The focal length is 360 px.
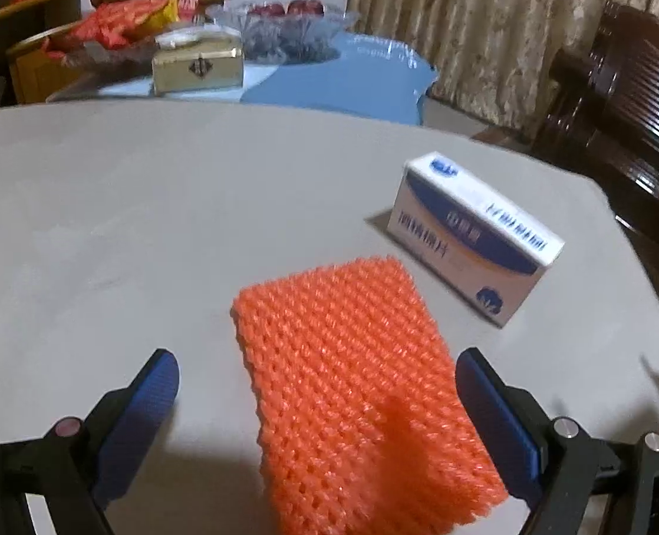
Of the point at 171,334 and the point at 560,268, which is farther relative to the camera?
the point at 560,268

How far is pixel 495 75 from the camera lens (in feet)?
5.44

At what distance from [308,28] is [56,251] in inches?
19.17

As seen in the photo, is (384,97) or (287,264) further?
(384,97)

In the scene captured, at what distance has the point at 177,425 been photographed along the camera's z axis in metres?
0.14

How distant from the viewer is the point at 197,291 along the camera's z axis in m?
0.19

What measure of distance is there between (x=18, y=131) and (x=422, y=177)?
19.76 inches

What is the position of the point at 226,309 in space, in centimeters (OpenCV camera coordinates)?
(-5.5, 2.3, 18.8)

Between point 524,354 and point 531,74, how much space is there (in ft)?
6.46

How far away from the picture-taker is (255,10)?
1.624 feet

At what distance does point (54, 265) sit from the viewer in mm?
190

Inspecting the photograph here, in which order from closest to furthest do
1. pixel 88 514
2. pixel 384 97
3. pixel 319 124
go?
pixel 88 514, pixel 319 124, pixel 384 97

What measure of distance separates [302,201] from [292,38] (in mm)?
389

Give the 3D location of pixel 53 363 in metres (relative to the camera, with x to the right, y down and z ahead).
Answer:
(-0.146, 0.053, 0.146)

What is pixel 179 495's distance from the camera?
11.9 centimetres

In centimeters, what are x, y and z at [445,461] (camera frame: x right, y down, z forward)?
(4.7, 7.9, 12.7)

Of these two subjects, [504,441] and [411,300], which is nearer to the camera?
[504,441]

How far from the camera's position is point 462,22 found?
158.9cm

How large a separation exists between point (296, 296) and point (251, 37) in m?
0.49

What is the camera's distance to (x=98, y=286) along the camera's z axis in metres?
0.18

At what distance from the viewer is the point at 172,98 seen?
0.38 metres

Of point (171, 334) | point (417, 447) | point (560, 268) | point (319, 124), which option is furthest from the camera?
point (319, 124)

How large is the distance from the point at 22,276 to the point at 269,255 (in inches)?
6.89
